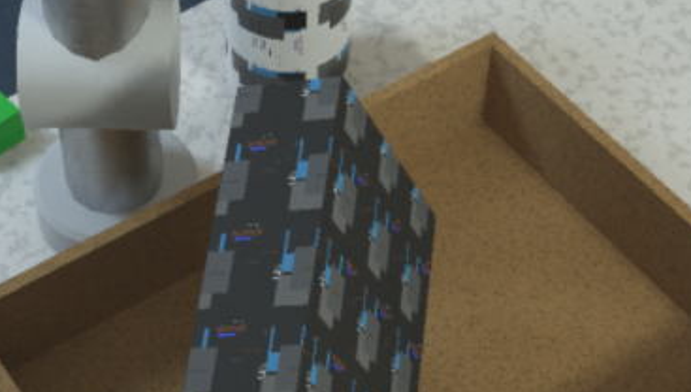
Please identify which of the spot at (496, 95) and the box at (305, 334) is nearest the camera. box at (305, 334)
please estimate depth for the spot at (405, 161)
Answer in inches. 43.1
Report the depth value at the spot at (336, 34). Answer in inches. 42.3
